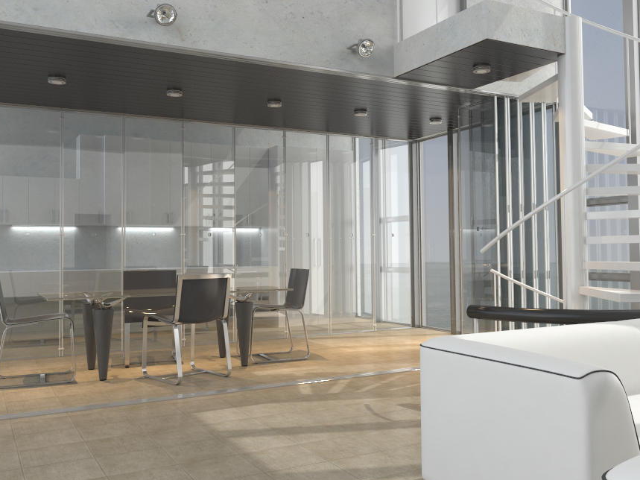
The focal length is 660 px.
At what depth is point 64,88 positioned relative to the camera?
20.9ft

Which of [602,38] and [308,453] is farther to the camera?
[602,38]

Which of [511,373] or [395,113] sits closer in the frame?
[511,373]

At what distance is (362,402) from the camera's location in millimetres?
4848

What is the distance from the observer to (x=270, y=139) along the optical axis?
27.7 ft

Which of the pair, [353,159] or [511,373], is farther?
[353,159]

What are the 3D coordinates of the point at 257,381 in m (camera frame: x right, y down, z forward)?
(-0.53, 1.21, 5.67)

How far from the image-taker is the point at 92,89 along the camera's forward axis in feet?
21.1

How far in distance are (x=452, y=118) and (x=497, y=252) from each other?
206cm

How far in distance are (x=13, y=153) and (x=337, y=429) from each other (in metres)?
4.95

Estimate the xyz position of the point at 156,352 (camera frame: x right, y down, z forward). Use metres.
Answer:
(-1.82, 1.25, 7.42)

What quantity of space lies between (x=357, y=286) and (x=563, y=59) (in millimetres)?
4487

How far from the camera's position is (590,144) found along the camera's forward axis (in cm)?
545

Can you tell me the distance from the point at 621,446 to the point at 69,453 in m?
2.88

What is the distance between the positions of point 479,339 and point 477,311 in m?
1.84

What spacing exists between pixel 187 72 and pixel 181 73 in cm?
6

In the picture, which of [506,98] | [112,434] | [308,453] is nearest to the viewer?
[308,453]

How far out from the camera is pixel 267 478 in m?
3.25

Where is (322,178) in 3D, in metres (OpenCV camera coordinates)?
(0.03, -0.82, 8.81)

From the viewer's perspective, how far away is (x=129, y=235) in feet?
25.1

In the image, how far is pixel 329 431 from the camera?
408cm

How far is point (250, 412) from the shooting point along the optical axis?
4.60m

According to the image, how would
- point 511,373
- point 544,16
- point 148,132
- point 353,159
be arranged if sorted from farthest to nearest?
1. point 353,159
2. point 148,132
3. point 544,16
4. point 511,373
